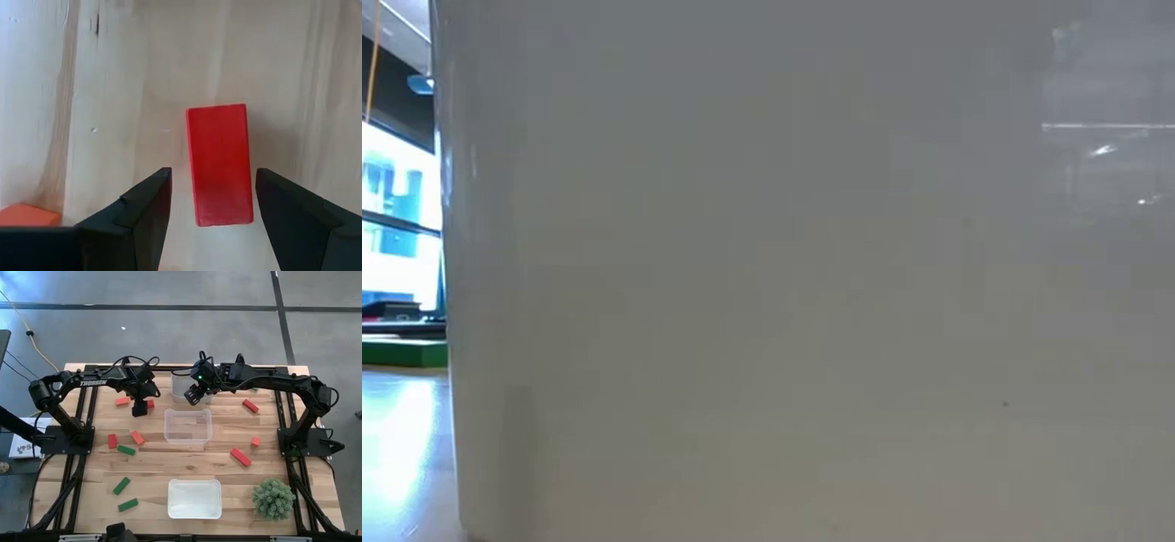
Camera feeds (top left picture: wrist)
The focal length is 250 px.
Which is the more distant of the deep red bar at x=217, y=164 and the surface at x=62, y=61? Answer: surface at x=62, y=61
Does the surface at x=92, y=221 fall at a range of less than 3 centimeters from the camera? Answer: No.
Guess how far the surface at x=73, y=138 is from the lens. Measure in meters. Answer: 0.159
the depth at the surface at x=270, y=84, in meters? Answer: 0.142
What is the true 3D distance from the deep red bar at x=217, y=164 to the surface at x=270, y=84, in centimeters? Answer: 6.2
